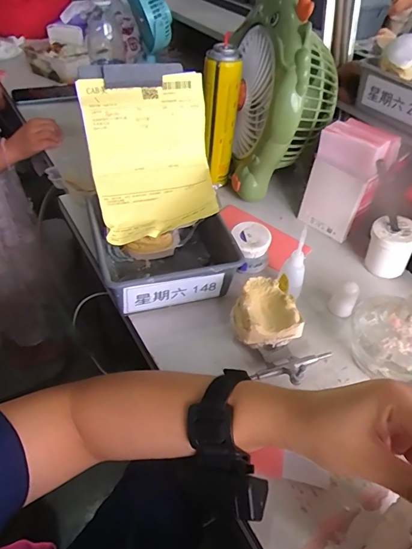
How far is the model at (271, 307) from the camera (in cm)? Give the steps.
Endpoints: (230, 320), (302, 320)
Real span: about 7.8 cm
Span in the image = 302 - 230 = 72 px
Focal length: about 390 px
Distance from the camera = focal length * real span / span in the image = 390 * 7.8 / 72 = 42.2 cm
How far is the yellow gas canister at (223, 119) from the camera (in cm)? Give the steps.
Endpoints: (228, 32), (216, 188)
Real span: about 23.3 cm
Span in the image = sqrt((228 - 216)^2 + (188 - 32)^2) = 156 px
Distance from the camera = focal length * real span / span in the image = 390 * 23.3 / 156 = 58.2 cm
